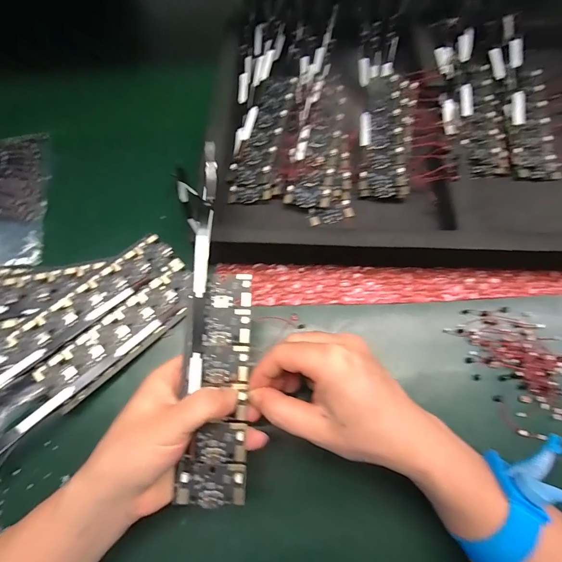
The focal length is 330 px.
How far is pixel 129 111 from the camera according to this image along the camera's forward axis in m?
0.671

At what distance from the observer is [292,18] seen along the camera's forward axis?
1.180 feet

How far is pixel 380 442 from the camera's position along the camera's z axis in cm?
15.9

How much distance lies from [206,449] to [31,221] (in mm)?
254

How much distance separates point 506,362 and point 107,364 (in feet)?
0.984

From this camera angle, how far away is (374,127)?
0.303 metres

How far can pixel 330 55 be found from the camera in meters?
0.347

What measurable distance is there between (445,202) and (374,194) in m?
0.057

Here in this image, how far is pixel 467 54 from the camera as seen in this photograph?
0.339m

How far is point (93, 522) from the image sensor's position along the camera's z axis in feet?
0.556

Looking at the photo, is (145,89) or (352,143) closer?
(352,143)

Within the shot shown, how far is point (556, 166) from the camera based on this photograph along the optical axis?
29.8 centimetres

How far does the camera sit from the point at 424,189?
0.280 meters

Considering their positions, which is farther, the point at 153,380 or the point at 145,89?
the point at 145,89

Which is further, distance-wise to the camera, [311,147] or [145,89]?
[145,89]

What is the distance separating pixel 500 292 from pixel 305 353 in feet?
0.644

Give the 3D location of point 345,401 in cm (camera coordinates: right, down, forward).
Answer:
(3.2, 6.0, 16.2)

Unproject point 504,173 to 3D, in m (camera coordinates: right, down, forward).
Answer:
(0.205, -0.098, 0.300)

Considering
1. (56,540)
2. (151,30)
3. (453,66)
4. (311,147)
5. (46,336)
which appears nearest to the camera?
(56,540)

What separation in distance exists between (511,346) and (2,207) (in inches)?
17.67

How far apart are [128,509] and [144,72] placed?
766 millimetres

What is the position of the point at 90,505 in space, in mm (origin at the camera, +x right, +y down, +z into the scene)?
(-94, 111, 163)

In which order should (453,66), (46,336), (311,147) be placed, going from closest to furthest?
1. (46,336)
2. (311,147)
3. (453,66)
